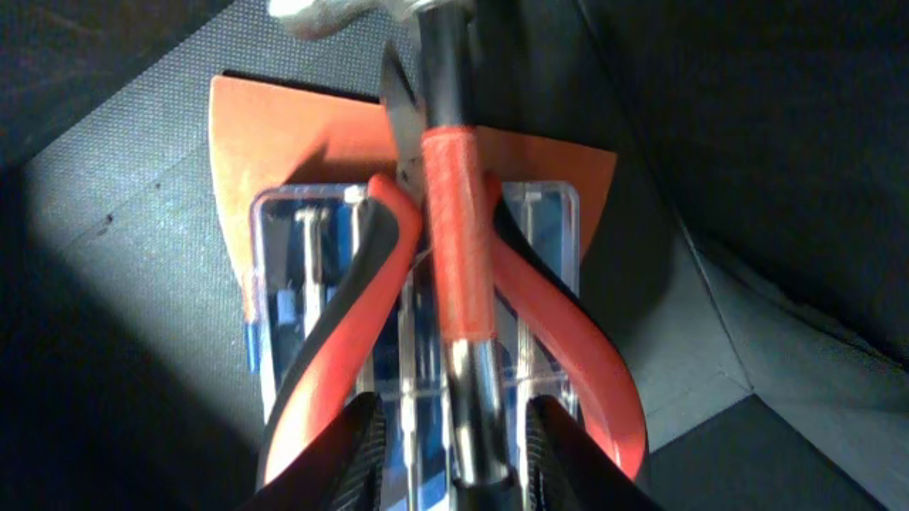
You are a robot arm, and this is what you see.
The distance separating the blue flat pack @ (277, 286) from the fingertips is five centimetres.
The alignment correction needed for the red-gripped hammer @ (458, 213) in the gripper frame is zero centimetres to the right and five centimetres up.
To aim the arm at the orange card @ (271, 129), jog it four centimetres to the left and five centimetres up.
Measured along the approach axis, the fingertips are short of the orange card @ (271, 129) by three centimetres.
